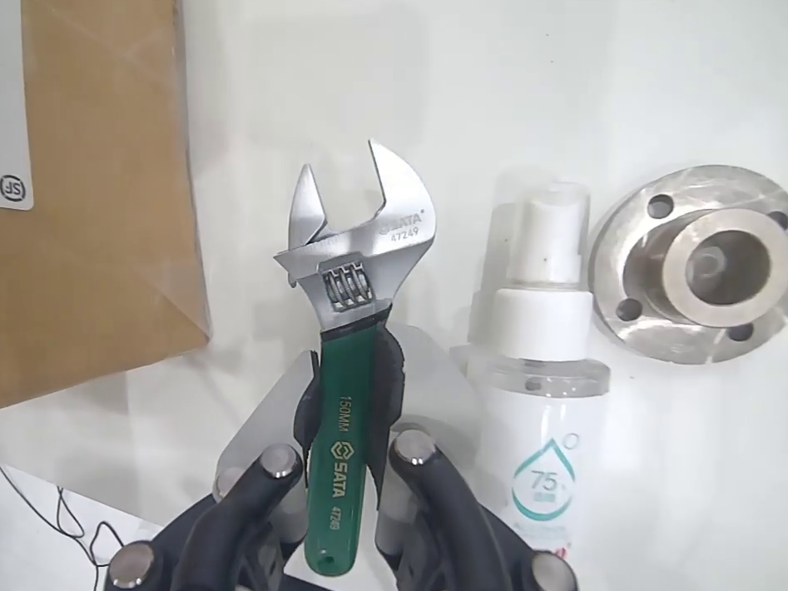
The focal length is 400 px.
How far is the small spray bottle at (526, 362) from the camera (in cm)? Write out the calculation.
True size: about 3.5 cm
Edge pixels: (477, 354), (609, 376)
Size in the image = sqrt((609 - 477)^2 + (376 - 354)^2) = 134 px
Depth = focal length * true size / size in the image = 400 * 3.5 / 134 = 10.4 cm
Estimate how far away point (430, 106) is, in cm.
13.0
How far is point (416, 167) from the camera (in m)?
0.136
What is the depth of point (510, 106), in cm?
12.1
